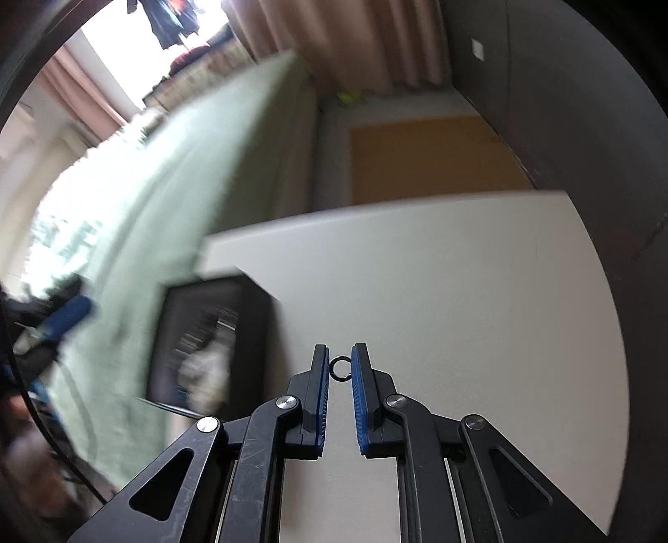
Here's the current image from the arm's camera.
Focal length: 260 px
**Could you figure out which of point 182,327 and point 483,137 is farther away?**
point 483,137

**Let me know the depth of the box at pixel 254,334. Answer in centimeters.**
20.8cm

